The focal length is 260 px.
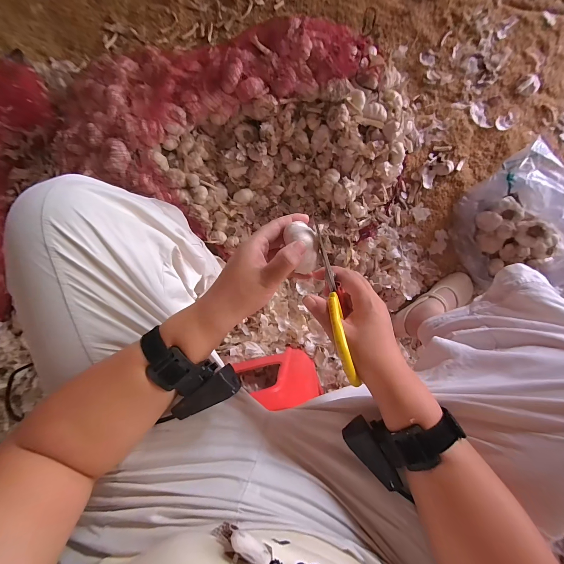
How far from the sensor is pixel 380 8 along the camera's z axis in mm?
750

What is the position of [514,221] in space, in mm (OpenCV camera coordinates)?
(588, -154, 668)

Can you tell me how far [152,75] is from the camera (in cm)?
57.1

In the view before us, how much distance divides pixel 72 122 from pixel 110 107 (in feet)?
0.335

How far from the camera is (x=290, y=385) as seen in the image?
1.688ft

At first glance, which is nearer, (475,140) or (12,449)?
(12,449)

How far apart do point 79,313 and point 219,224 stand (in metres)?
0.458

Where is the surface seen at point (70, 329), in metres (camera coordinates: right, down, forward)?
(-0.223, 0.050, 0.279)

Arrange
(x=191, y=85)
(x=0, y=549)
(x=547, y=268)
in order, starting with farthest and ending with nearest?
(x=547, y=268), (x=191, y=85), (x=0, y=549)

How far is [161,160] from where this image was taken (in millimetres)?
593

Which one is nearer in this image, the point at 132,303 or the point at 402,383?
the point at 402,383

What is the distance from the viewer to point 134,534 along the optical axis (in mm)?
247

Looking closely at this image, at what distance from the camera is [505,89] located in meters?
0.722

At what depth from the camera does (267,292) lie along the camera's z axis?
0.835 feet

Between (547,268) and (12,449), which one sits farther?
(547,268)

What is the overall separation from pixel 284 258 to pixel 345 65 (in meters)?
0.615

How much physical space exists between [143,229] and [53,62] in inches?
31.39

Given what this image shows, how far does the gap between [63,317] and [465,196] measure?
860 millimetres

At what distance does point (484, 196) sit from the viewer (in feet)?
2.218

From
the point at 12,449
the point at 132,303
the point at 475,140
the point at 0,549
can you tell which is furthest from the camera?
the point at 475,140

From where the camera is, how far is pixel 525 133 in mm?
716

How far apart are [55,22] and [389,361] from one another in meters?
1.228

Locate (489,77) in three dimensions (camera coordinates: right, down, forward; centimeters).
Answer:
(57.1, -56.2, 72.6)
